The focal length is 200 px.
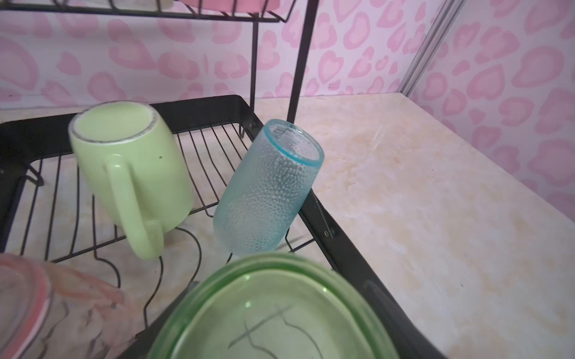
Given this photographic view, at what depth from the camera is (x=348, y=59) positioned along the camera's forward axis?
20.72 inches

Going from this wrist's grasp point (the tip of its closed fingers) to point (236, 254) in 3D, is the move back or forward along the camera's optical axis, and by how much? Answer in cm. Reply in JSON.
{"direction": "forward", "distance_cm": 10.6}

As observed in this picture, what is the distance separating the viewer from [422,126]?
49.9 cm

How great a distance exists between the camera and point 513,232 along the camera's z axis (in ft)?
1.048

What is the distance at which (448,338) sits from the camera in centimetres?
21.1

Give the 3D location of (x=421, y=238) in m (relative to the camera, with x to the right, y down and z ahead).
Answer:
(0.202, 0.078, 0.286)

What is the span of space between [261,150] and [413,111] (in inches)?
22.18

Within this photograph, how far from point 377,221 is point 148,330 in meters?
0.294

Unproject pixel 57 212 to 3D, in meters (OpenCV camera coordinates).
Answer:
(-0.247, 0.034, 0.224)

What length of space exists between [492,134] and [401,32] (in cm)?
32.6

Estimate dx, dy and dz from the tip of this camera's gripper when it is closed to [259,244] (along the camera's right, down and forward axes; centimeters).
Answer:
(-1.9, 0.7, 9.8)

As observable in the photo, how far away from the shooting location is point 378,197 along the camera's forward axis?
325mm

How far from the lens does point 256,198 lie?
16.9 cm

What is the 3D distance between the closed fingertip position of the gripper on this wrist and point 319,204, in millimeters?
126

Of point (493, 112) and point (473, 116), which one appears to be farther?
point (473, 116)

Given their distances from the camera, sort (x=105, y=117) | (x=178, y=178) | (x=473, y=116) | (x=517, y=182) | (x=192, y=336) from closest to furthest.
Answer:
(x=192, y=336)
(x=105, y=117)
(x=178, y=178)
(x=517, y=182)
(x=473, y=116)

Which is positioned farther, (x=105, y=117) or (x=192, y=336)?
(x=105, y=117)

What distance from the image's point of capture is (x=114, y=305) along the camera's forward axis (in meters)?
0.156

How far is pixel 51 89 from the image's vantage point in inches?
14.29

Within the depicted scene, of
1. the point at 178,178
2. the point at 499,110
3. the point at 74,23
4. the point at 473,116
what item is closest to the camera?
the point at 178,178

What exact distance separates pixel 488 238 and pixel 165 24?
0.625 meters

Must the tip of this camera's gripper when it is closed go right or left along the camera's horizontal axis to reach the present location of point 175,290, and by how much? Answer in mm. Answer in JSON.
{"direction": "left", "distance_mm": 97}

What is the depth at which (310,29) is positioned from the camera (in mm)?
155

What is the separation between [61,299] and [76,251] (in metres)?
0.128

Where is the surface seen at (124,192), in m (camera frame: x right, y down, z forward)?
(-0.114, 0.009, 0.147)

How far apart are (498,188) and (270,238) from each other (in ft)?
1.547
